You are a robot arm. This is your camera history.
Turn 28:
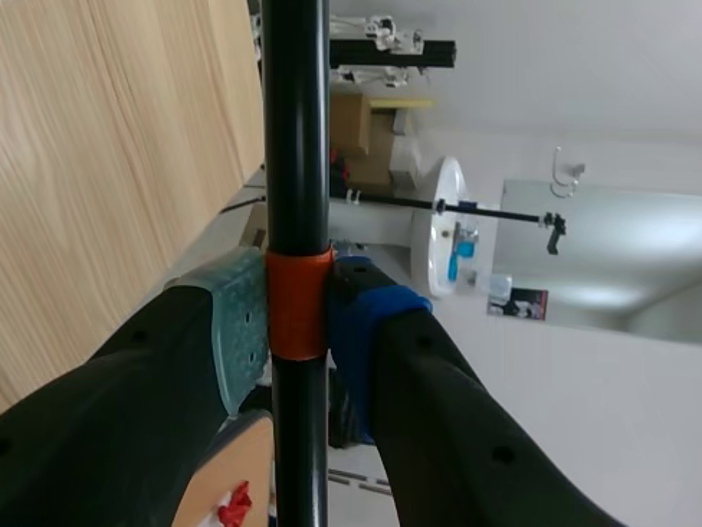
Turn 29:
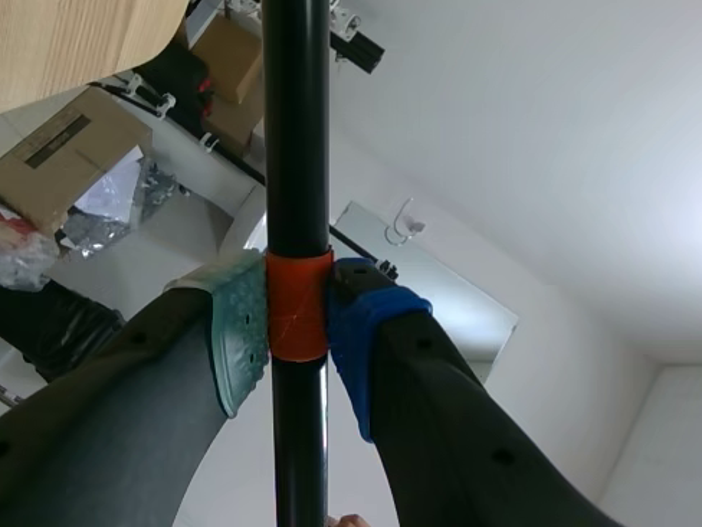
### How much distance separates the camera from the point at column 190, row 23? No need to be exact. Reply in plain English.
Around 2.0 m.

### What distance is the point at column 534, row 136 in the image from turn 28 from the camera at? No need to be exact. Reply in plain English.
Estimated at 2.5 m.

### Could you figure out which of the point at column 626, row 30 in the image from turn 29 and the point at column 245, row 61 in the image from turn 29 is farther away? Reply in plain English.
The point at column 245, row 61 in the image from turn 29 is more distant.

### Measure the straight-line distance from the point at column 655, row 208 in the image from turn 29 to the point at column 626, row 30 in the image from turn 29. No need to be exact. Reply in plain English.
That's roughly 0.6 m.

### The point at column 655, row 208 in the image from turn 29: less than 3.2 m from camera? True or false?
True.

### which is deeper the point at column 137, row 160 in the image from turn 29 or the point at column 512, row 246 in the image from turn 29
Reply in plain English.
The point at column 512, row 246 in the image from turn 29, by depth.

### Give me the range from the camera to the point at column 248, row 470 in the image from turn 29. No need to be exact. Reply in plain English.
Maybe 2.2 m.

